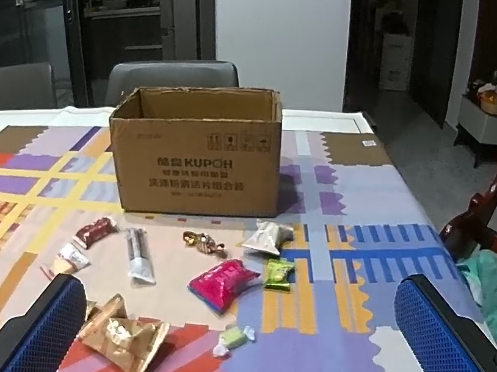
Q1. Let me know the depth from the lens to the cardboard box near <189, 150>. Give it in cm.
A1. 49.7

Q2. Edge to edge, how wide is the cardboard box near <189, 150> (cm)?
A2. 23.1

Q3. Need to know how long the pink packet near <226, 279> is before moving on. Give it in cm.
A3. 6.1

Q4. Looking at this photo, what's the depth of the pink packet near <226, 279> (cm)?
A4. 40.1

